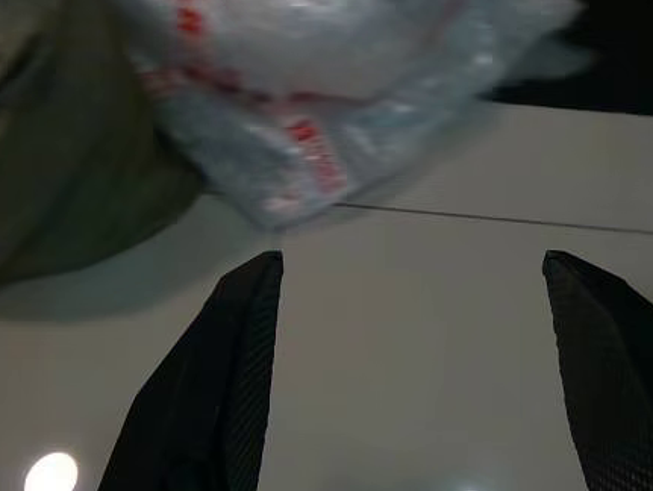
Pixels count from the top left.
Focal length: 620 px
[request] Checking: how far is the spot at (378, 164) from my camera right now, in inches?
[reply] 27.6 in, roughly.
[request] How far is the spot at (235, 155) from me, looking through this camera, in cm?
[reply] It's roughly 68.2 cm from the lens.
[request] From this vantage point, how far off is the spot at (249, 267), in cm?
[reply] Roughly 10.5 cm from the viewpoint.
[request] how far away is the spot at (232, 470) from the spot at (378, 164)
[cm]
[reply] About 63.6 cm apart.
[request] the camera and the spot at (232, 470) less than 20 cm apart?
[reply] yes
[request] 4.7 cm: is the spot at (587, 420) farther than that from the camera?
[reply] yes
